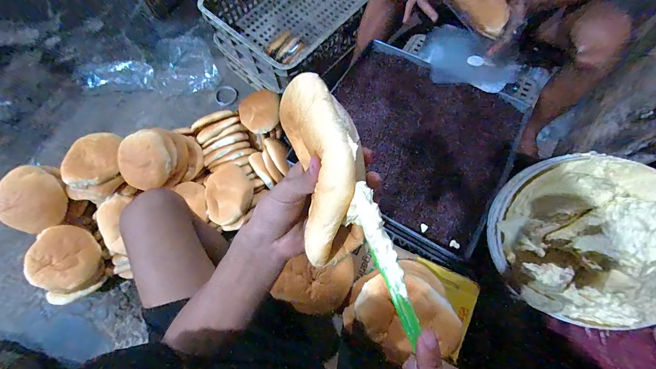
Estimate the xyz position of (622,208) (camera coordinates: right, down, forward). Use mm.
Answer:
(470, 38, 440)

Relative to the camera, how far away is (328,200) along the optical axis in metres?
0.176

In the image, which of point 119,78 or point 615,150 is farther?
point 119,78

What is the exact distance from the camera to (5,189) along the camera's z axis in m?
0.739

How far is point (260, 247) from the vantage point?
0.249m

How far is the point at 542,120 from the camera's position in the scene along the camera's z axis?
0.856 meters

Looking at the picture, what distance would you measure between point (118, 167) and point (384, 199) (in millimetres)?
766

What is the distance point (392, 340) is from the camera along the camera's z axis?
463mm

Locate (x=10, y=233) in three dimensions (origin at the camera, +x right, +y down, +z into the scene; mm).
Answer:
(-1096, 169, 949)

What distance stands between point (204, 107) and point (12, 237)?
2.579 ft

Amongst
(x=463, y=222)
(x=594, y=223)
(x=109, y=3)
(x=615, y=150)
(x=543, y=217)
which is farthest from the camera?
(x=109, y=3)

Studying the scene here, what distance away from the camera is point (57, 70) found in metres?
1.199

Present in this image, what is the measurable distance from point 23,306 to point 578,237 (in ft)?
4.982

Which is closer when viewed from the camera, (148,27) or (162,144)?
(162,144)

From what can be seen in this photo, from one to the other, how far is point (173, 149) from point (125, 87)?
603 millimetres

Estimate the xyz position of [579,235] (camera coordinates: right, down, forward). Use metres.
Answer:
(0.420, 0.084, 0.459)

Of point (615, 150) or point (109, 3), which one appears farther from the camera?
point (109, 3)

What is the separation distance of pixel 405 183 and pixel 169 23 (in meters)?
1.260

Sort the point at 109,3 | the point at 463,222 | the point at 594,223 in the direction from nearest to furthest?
1. the point at 594,223
2. the point at 463,222
3. the point at 109,3

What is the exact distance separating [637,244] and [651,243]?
1.7cm

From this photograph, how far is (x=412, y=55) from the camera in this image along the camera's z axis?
0.804 metres

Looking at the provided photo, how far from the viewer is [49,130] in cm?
122.5

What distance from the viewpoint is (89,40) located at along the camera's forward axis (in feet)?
3.854
